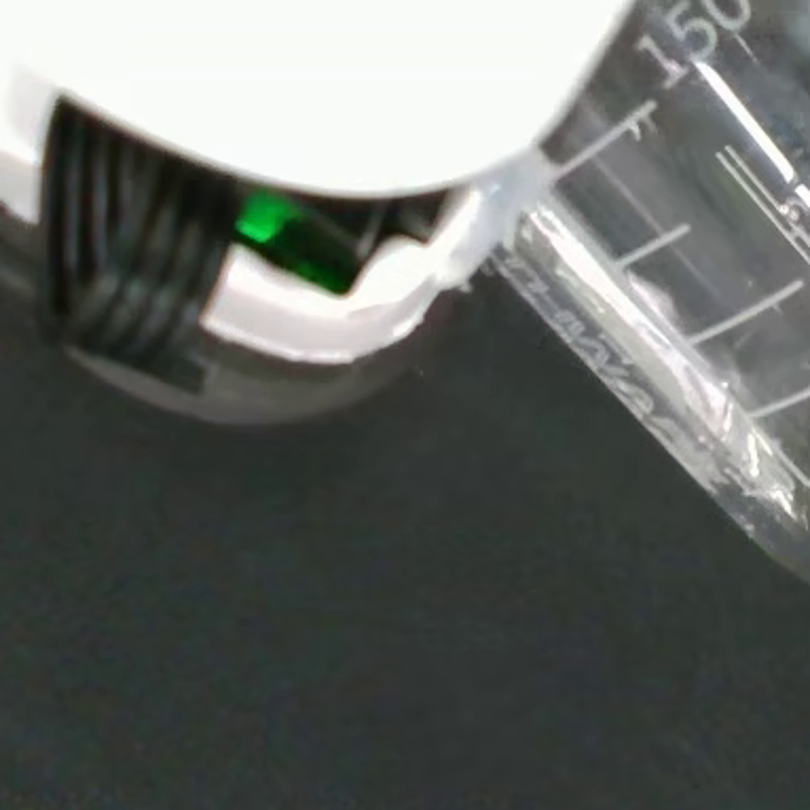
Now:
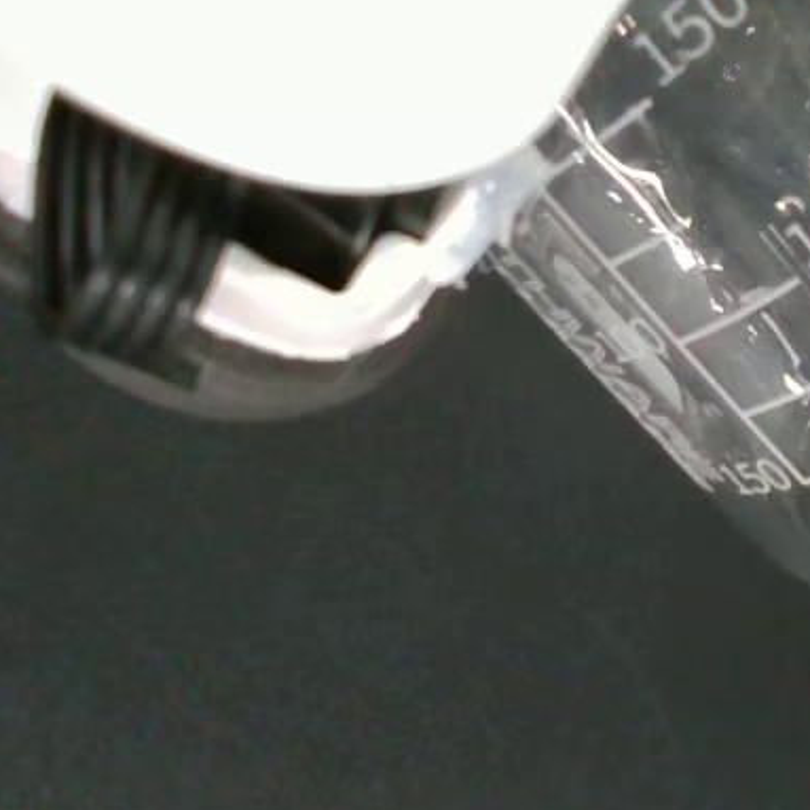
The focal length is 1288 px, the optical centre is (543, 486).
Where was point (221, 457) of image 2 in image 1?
[256, 569]
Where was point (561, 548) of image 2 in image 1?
[639, 660]
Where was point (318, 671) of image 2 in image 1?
[369, 802]
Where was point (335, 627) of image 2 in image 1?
[387, 751]
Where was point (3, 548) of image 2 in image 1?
[24, 672]
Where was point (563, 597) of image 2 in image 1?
[645, 715]
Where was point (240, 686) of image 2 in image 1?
out of view
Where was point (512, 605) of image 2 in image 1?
[587, 725]
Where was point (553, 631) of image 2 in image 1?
[635, 753]
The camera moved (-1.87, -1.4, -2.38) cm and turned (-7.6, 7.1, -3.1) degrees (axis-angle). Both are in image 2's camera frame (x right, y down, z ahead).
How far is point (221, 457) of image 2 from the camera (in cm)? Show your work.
In image 1: (256, 569)
Lens distortion: small
With the camera's turn undone = (256, 569) rotated by (7.6, -7.1, 3.1) degrees = (83, 377)
Parallax in x = 83 - 221 = -138 px
Pixels from centre = 83 - 543 = -460 px
Depth = (focal length * move right - pixels from centre * move ahead) / parallax = (1288 * (-1.87) - (-460) * (-2.38)) / (-138) = (-2408.56 - 1094.8) / (-138) = -3503.36 / (-138) = 25.4 cm
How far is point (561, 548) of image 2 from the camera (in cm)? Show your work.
In image 1: (639, 660)
Lens distortion: small
With the camera's turn undone = (639, 660) rotated by (7.6, -7.1, 3.1) degrees = (474, 488)
Parallax in x = 474 - 561 = -87 px
Pixels from centre = 474 - 543 = -69 px
Depth = (focal length * move right - pixels from centre * move ahead) / parallax = (1288 * (-1.87) - (-69) * (-2.38)) / (-87) = (-2408.56 - 164.22) / (-87) = -2572.78 / (-87) = 29.6 cm
